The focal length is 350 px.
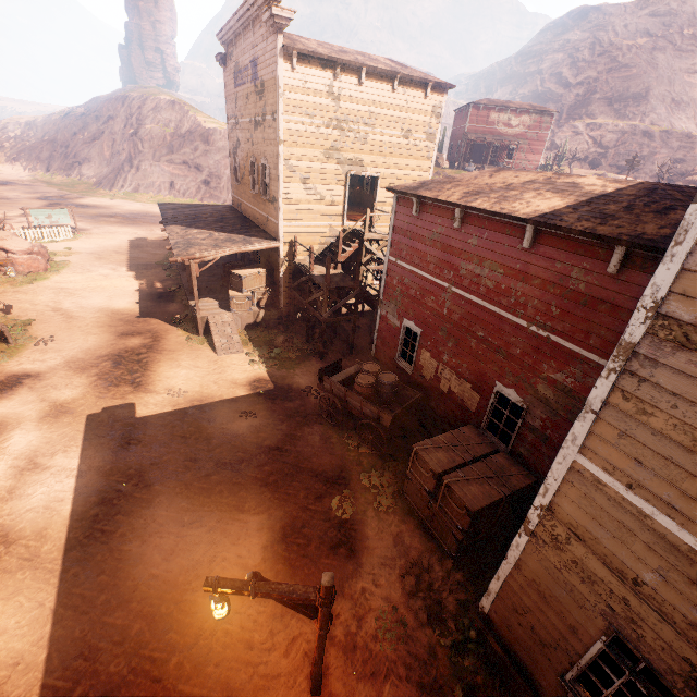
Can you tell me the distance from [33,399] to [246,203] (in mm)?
13854

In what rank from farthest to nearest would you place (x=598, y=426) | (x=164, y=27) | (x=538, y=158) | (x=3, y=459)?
(x=164, y=27) > (x=538, y=158) > (x=3, y=459) > (x=598, y=426)

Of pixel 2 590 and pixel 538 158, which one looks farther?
pixel 538 158

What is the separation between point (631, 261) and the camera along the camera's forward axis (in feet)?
19.2

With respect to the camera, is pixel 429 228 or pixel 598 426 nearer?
pixel 598 426

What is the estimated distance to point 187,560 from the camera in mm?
7562

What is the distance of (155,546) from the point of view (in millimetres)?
7762

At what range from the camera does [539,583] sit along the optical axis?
16.5 ft

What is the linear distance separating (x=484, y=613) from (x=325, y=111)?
55.1 ft

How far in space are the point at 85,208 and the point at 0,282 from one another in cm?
2530

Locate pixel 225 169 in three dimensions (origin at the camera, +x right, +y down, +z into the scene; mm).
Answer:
(-18062, -26410, 51375)

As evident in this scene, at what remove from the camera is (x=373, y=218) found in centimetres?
1711

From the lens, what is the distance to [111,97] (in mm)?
63062

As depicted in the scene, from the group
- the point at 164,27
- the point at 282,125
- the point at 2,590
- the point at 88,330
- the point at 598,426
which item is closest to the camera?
the point at 598,426

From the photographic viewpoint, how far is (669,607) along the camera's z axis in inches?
143

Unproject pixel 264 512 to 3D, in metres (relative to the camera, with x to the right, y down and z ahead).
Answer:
(-2.11, 4.10, 8.71)

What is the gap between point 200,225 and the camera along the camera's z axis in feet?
61.2

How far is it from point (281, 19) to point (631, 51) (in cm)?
7786

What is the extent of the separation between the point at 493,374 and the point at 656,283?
18.7 feet

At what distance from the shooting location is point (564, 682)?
15.8 feet

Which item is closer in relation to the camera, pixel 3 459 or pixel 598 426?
pixel 598 426

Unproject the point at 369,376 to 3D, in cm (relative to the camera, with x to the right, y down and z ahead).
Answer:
(67, 87, 1091)

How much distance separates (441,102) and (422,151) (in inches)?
85.3
